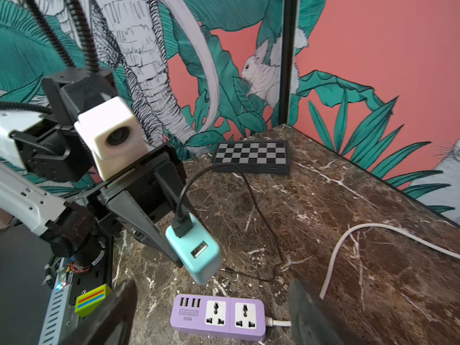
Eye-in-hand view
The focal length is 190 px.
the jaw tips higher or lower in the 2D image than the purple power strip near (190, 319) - higher
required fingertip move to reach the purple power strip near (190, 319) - 3.5 cm left, 25.9 cm down, 13.0 cm forward
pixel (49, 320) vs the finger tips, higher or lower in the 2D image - lower
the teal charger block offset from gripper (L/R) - 1.0 cm left
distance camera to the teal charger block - 12.6 cm
